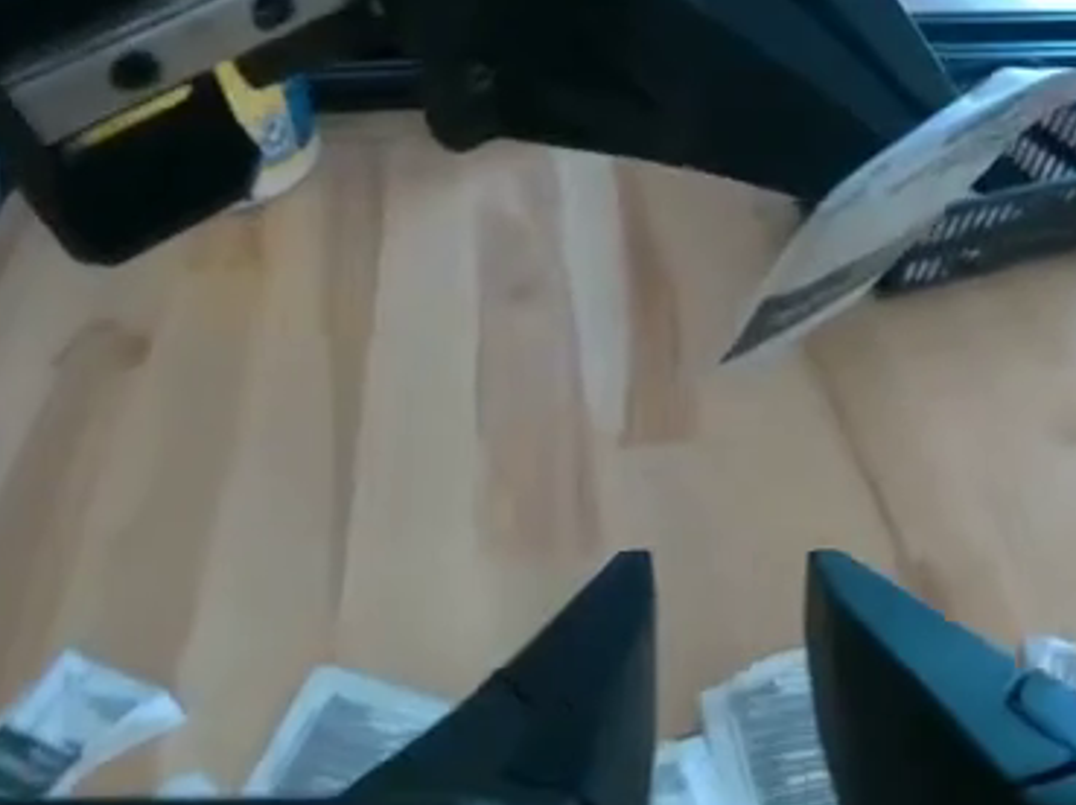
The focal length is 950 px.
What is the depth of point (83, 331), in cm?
39.9
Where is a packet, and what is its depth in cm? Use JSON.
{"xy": [943, 182], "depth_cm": 11.1}
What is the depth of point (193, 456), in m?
0.349
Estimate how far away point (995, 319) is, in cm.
42.3
